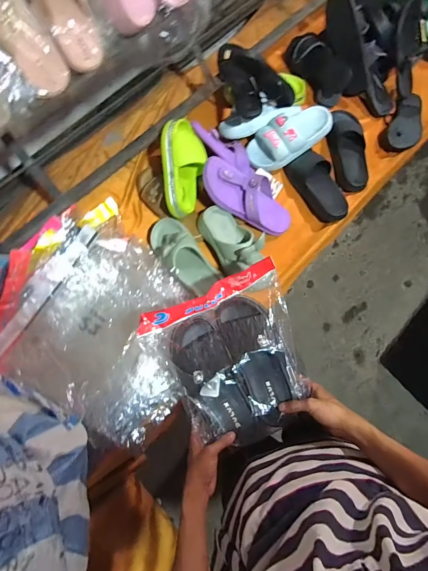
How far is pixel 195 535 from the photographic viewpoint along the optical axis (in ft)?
1.591

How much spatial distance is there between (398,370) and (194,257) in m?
1.157

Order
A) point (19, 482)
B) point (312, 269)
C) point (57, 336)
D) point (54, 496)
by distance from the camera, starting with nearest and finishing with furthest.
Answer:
point (19, 482)
point (54, 496)
point (57, 336)
point (312, 269)

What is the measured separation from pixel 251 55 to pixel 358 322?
116.8 centimetres

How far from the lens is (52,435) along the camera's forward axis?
1.994 ft

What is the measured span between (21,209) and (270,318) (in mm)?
714

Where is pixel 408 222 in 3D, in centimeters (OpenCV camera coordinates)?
(96.1, -30.9, 160.3)

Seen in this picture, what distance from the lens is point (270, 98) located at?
807 mm

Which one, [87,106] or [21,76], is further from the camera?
[87,106]

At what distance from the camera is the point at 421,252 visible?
1.575 m

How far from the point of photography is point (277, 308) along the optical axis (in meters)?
0.639

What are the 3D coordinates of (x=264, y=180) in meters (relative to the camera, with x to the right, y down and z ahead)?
(0.125, -0.261, 0.807)

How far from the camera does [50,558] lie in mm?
492

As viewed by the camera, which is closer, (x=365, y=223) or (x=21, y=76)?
(x=21, y=76)

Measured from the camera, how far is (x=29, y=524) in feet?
1.584

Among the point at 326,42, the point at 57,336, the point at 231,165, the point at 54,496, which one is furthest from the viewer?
the point at 326,42

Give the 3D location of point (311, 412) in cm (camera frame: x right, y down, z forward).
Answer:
(16.8, 21.8, 56.0)

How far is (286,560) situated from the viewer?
0.330 meters

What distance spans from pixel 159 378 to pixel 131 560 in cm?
55.3

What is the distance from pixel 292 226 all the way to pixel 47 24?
25.21 inches

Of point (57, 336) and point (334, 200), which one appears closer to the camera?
point (57, 336)

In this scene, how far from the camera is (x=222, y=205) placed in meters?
0.805

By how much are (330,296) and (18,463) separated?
133.1cm
